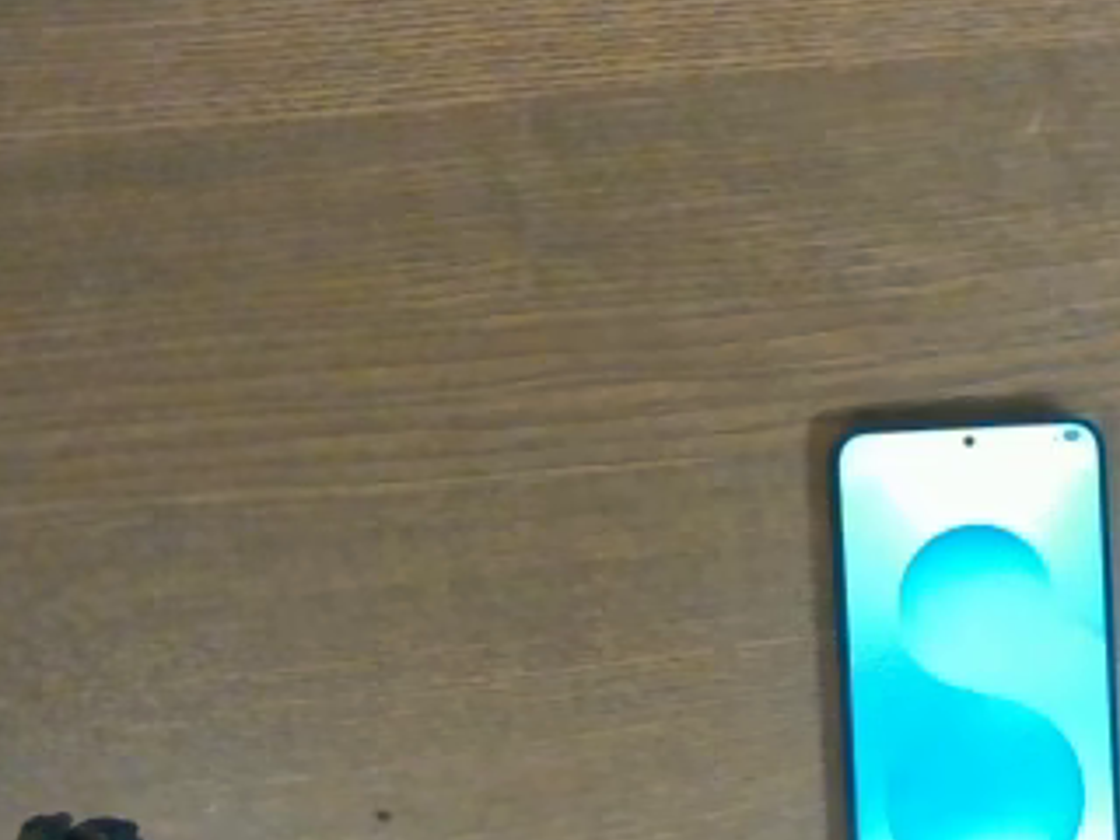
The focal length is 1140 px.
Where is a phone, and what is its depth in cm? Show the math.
Position in the image: (974, 523)
Opposite edges: (849, 716), (1115, 703)
Size in pixels = sqrt((1115 - 849)^2 + (716 - 703)^2) = 266 px
Actual size: about 7.4 cm
Distance = focal length * actual size / size in pixels = 1140 * 7.4 / 266 = 31.7 cm
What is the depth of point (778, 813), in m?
0.319
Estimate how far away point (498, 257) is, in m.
0.314
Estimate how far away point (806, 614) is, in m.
0.319
